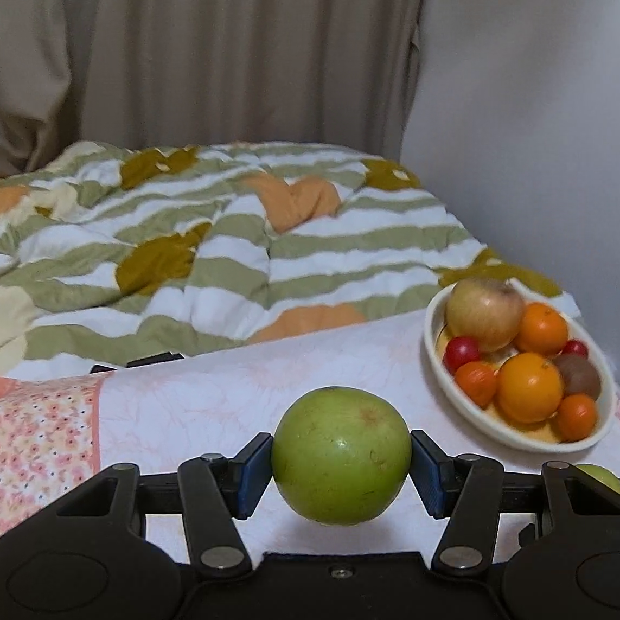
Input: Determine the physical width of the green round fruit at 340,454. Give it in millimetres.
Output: 47 millimetres
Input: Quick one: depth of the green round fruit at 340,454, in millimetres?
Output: 122 millimetres
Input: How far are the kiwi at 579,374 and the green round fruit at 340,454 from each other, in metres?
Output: 0.284 metres
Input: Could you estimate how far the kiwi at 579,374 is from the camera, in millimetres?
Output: 315 millimetres
